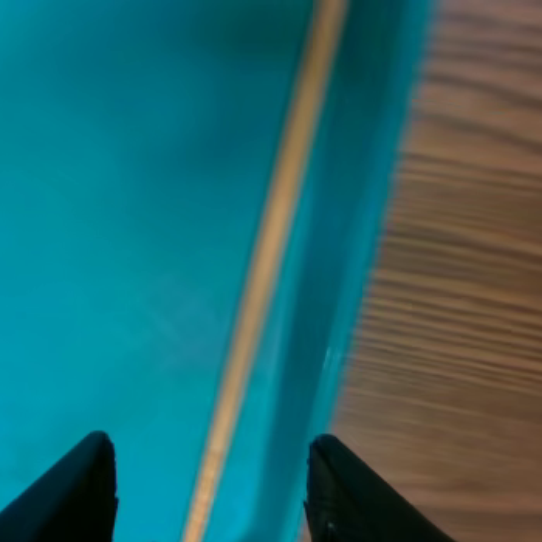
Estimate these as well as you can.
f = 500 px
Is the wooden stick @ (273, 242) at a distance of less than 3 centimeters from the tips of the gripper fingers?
No

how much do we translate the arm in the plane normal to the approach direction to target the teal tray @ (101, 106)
2.9 centimeters left and 5.7 centimeters up, then it's aligned.

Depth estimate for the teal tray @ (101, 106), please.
The camera is 13.3 centimeters from the teal tray @ (101, 106).

